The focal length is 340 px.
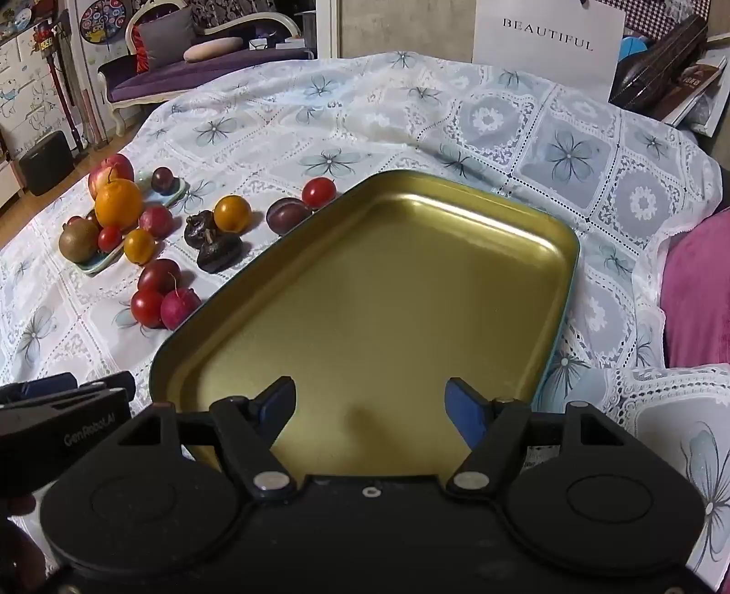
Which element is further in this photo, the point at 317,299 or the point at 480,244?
the point at 480,244

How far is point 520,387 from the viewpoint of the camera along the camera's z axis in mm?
204

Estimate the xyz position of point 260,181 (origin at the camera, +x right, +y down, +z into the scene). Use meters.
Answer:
(-0.132, -0.138, 0.367)

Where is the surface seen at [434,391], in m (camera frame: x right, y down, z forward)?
(0.039, 0.059, 0.209)

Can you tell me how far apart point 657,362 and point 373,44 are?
834 mm

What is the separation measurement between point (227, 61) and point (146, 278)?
141.9 centimetres

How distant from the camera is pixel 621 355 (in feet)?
0.84

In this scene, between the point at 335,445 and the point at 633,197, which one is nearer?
the point at 335,445

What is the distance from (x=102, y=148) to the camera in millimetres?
1615

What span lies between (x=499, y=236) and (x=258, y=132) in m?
0.41

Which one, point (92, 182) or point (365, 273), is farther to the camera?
point (92, 182)

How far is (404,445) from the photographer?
0.19m

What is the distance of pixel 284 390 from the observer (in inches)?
4.61

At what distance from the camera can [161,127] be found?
0.58 meters

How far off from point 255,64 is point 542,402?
1.50 m

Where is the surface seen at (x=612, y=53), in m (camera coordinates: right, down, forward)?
(0.473, -0.486, 0.408)

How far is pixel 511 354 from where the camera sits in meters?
0.22

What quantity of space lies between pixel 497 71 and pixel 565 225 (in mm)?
380

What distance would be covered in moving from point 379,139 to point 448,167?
10.1cm

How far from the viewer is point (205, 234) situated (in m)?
0.28

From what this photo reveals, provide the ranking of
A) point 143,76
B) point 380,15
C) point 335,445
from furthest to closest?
point 143,76 > point 380,15 > point 335,445

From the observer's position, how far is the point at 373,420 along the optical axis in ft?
0.65

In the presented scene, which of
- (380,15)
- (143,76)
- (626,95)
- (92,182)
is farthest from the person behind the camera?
(143,76)
